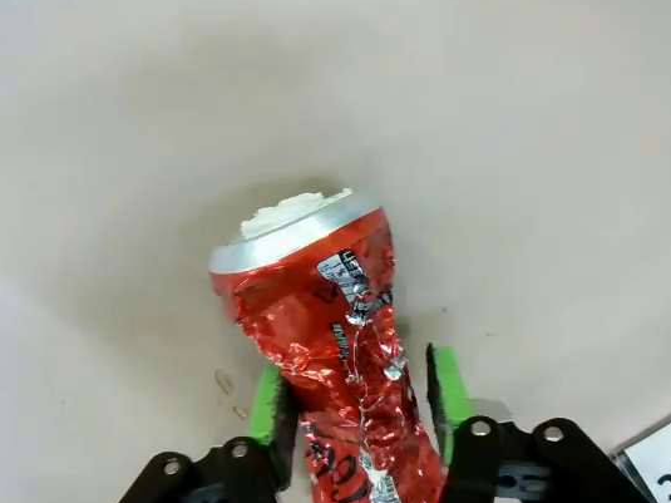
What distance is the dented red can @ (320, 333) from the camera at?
Looks like 11 cm.
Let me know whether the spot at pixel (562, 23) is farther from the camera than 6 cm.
Yes
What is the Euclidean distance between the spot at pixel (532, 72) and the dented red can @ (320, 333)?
They're about 12 cm apart.
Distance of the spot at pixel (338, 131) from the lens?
14 cm, roughly.
